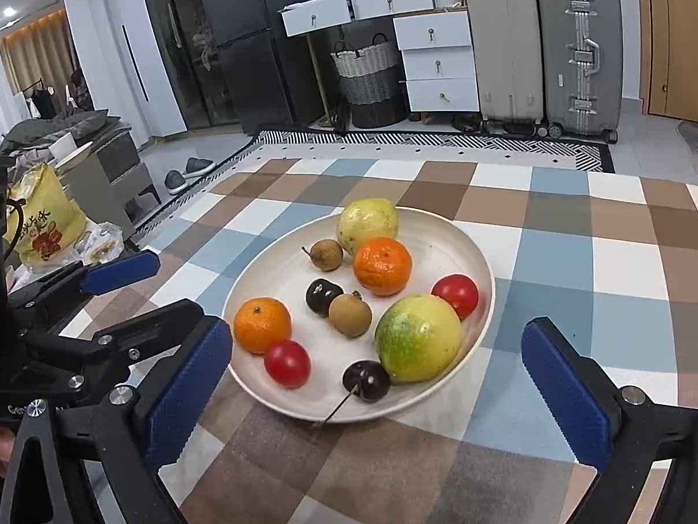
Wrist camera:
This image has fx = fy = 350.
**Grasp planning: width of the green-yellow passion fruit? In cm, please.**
About 5.3 centimetres.

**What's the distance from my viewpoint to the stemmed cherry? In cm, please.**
About 19.8 centimetres.

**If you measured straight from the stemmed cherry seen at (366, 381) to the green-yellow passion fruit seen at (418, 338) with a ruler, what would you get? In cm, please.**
About 4.2 centimetres.

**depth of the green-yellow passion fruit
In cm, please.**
About 19.4 centimetres.

